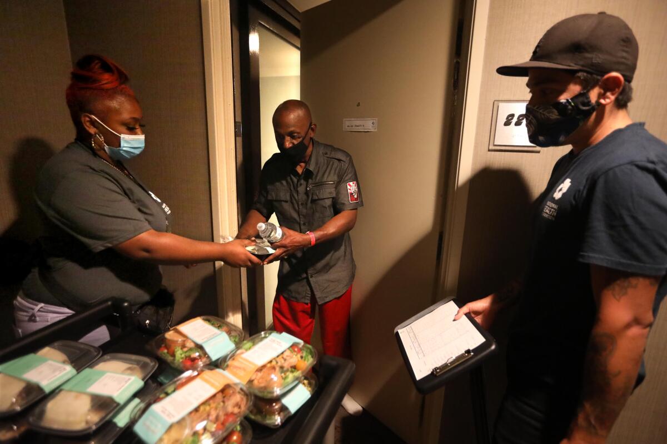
Please report the distance between the lens and the black cloth face mask located at (x=557, y=119). Report lengths in cm.

76.2 centimetres.

Measure the straight-line distance from the clipboard located at (x=453, y=361) to the black cloth face mask located at (x=557, y=119). Report lengths in cm.

55.3 centimetres.

Find the distance between the white paper form located at (x=437, y=339) and the black baseball cap located at (x=583, y=48). Report lengths in cm.

67.3 centimetres.

the camera and point (x=664, y=364) less than 160 centimetres apart?

Yes.

